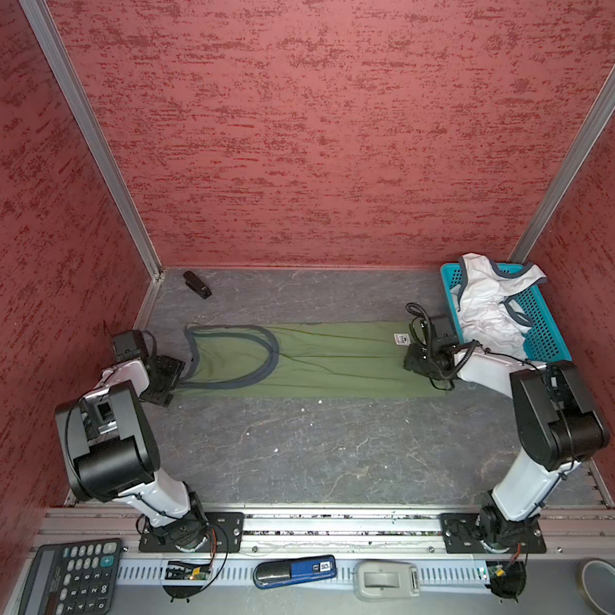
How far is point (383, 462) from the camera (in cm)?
84.9
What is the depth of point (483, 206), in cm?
109.2
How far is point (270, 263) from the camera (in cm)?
126.8
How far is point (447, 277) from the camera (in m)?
1.10
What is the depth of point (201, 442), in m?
0.87
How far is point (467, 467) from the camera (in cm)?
84.5
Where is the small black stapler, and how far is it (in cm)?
(191, 279), 117.1 cm
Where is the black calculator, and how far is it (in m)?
(63, 574), 0.686 m
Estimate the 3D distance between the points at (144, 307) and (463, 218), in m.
1.03
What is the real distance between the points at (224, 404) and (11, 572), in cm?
48.4
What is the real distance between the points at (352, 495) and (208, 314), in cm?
64.1
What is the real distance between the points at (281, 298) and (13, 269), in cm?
66.3
